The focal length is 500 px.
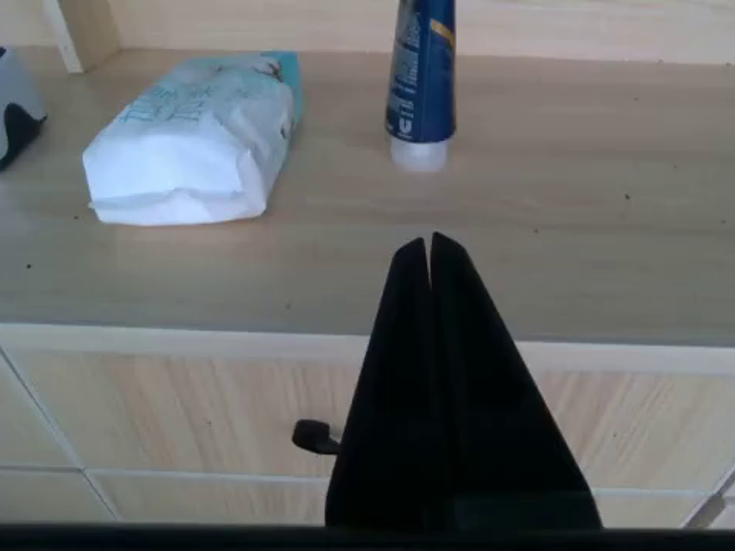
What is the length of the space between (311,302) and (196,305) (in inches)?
2.57

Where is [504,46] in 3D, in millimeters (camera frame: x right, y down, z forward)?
(178, -296, 643)

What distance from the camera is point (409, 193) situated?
15.04 inches

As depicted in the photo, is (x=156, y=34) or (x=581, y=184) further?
(x=156, y=34)

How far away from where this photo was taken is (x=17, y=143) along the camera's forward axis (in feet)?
1.445

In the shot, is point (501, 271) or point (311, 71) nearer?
point (501, 271)

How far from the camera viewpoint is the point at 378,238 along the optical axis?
34.0cm

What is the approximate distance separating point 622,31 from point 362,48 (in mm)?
323

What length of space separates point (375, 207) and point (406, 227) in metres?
0.033

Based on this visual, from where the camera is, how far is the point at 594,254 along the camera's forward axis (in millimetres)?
325

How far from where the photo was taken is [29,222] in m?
0.362

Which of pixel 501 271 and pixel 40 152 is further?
pixel 40 152

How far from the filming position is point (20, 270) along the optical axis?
1.059ft

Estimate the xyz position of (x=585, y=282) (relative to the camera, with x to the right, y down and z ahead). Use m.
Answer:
(0.135, 0.004, 0.306)

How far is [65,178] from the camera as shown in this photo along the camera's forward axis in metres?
0.409

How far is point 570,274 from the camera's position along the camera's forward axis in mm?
311

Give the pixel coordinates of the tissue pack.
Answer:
(196, 138)

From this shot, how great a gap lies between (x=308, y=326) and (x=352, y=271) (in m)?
0.051
